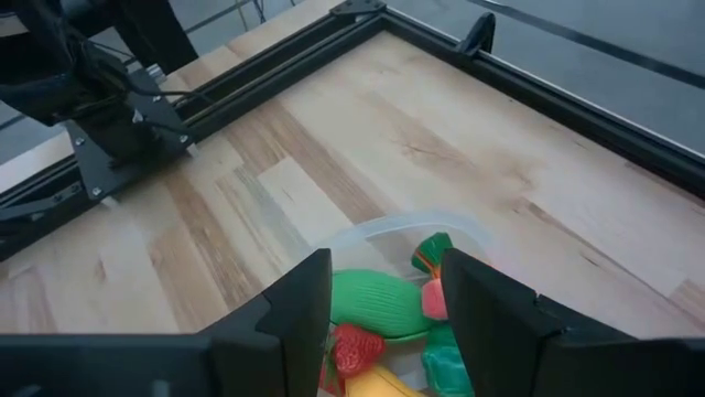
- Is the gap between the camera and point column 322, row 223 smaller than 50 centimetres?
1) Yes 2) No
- 1
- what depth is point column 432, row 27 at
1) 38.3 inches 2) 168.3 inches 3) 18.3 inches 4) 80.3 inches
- 3
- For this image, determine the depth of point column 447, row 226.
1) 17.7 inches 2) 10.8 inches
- 2
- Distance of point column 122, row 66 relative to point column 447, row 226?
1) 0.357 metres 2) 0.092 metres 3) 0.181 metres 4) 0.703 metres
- 1
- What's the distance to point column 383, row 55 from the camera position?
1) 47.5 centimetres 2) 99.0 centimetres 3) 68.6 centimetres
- 1
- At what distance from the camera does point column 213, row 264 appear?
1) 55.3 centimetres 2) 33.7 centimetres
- 2
